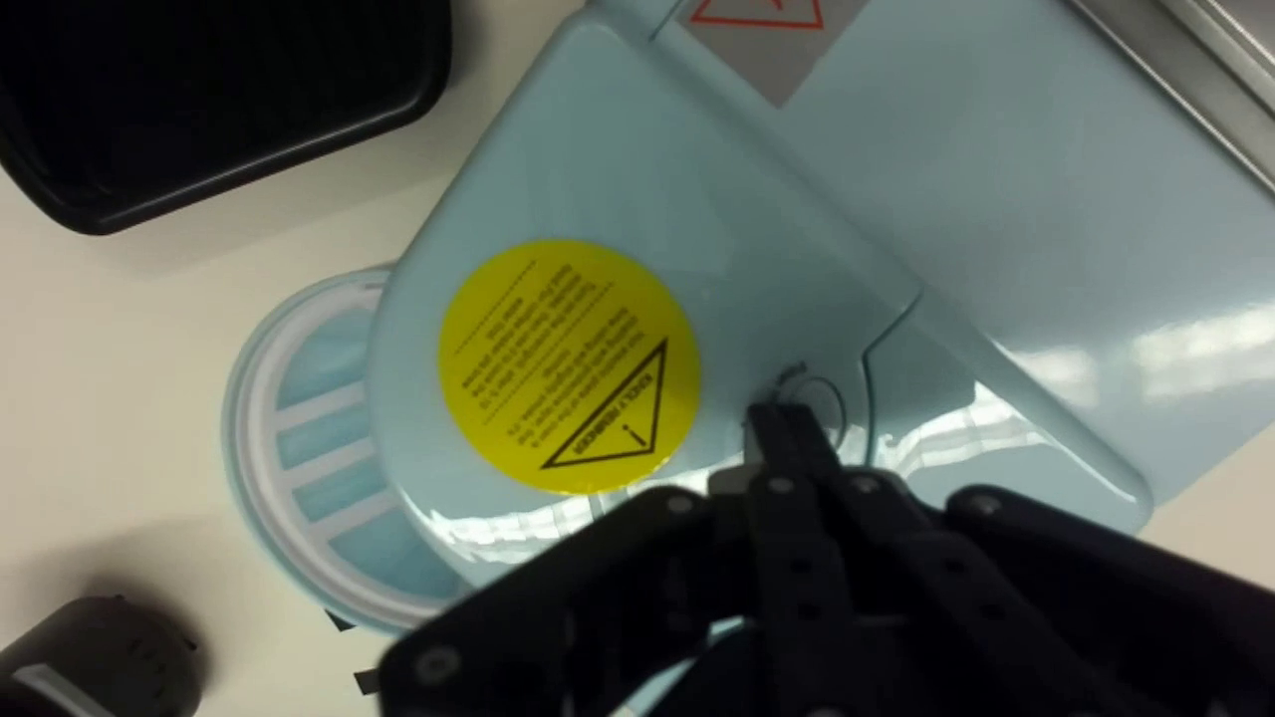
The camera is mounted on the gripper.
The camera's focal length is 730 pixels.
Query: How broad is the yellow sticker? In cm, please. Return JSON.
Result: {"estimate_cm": 6.4}
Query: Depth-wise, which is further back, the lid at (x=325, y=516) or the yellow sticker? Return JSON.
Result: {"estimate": "lid"}
